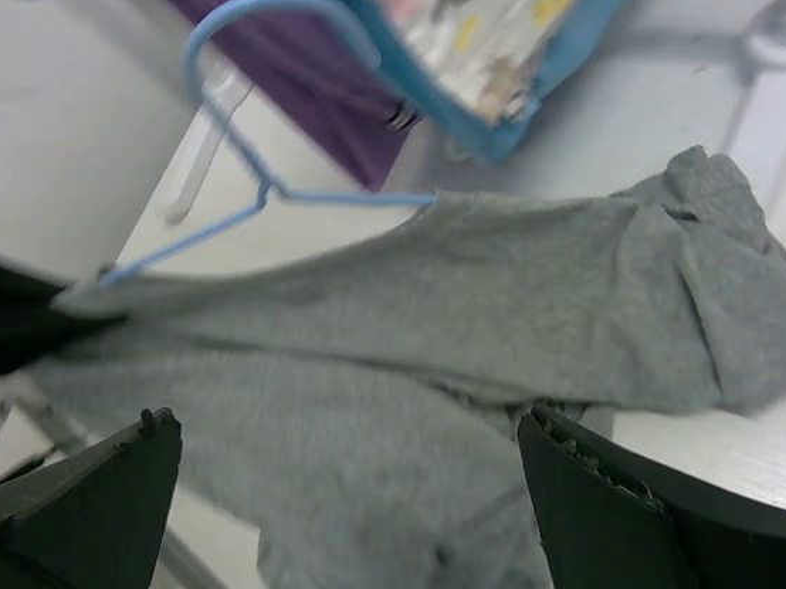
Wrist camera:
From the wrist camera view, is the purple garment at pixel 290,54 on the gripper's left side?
Yep
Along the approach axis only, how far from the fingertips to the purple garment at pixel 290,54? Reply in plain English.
Along the gripper's pointing direction, the purple garment at pixel 290,54 lies ahead of the fingertips by 26.4 cm.
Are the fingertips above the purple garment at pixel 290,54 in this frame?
Nope.
